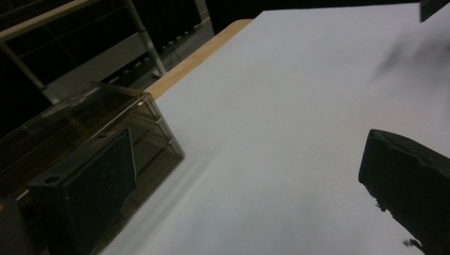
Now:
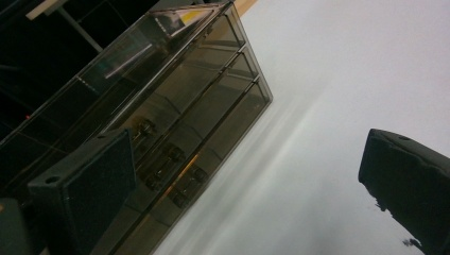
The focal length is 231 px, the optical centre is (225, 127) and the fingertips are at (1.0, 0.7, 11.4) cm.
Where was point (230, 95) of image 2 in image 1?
[153, 148]
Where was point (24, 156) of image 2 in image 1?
out of view
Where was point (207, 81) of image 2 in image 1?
[137, 136]
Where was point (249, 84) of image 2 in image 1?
[165, 145]
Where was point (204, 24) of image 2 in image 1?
[133, 101]
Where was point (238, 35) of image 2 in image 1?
[153, 112]
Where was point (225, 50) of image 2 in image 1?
[146, 120]
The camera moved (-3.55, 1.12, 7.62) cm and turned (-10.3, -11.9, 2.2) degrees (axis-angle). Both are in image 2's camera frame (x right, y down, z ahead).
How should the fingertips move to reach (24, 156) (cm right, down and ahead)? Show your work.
Match in image 1: out of view, so can't triangulate
Estimated depth ~ 21.5 cm
Right of the camera = (x - centre x) * depth / focal length = (24 - 225) * 21.5 / 231 = -18.7 cm
Down from the camera = (y - centre y) * depth / focal length = (156 - 127) * 21.5 / 231 = 2.7 cm
From the fingertips = (right, down, depth) - fingertips = (-18.7, 2.7, 21.5) - (1.0, 0.7, 11.4) = (-19.7, 2.0, 10.1) cm
Would the fingertips close on that exact spot? no
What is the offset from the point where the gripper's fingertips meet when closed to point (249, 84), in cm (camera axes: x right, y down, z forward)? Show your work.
Match in image 1: (165, 145)
Lens distortion: small
Without the rotation = (165, 145) rotated by (10.3, 11.9, -2.2) degrees = (214, 105)
Disparity in x = 214 - 249 = -35 px
Pixels from centre = 214 - 225 = -11 px
Depth = (focal length * move right - pixels from centre * move ahead) / disparity = (231 * (-3.55) - (-11) * 7.62) / (-35) = (-820.05 - (-83.82)) / (-35) = -736.23 / (-35) = 21.0 cm
Right of the camera = (x - centre x) * depth / focal length = (249 - 225) * 21.0 / 231 = 2.2 cm
Down from the camera = (y - centre y) * depth / focal length = (84 - 127) * 21.0 / 231 = -3.9 cm
From the fingertips = (right, down, depth) - fingertips = (2.2, -3.9, 21.0) - (1.0, 0.7, 11.4) = (1.2, -4.6, 9.6) cm
Would the fingertips close on that exact spot? no
